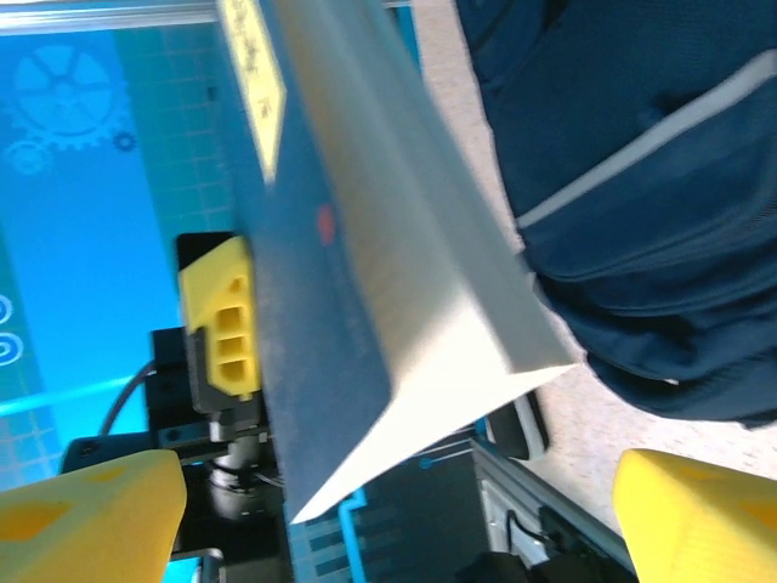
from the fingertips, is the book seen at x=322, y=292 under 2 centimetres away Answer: No.
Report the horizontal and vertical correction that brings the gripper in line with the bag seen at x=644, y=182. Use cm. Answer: 13.3 centimetres right, 1.5 centimetres up.
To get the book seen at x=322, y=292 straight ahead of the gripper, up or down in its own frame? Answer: Up.
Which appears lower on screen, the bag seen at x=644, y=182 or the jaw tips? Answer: The jaw tips.
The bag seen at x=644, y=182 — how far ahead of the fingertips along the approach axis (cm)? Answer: About 18.4 centimetres.
